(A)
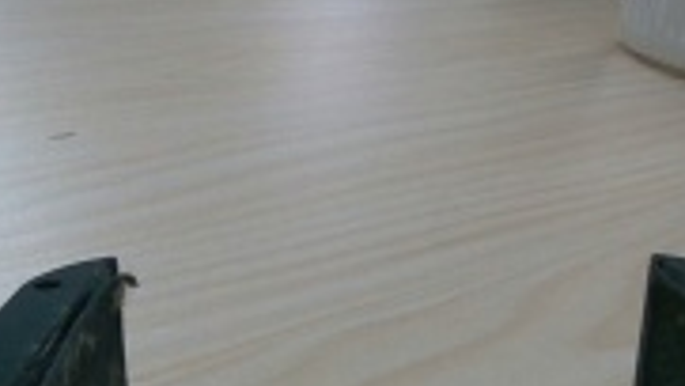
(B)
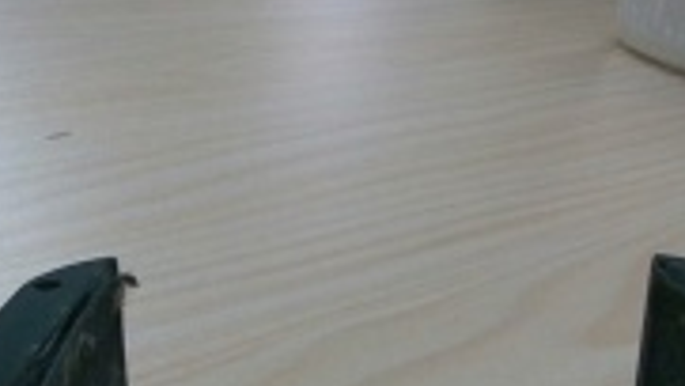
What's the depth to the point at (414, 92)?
It's roughly 13.2 in from the lens.
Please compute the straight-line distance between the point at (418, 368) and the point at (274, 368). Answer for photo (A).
Around 1.3 in, point to point.
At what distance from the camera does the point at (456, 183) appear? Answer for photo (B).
10.8 in.
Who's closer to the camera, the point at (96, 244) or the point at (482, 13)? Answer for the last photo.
The point at (96, 244) is in front.
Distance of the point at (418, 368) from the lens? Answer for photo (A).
Roughly 7.6 in.
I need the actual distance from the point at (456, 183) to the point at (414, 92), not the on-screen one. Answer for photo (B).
Best guess: 2.8 in.
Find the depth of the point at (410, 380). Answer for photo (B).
7.4 in or so.
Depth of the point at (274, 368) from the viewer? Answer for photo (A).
Close to 7.4 in.
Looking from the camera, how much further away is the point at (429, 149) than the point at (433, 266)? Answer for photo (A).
2.5 in, approximately.
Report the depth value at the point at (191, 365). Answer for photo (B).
Looks like 7.3 in.
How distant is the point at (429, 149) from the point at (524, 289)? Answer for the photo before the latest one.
3.2 in
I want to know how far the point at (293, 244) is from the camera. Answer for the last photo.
9.2 in.
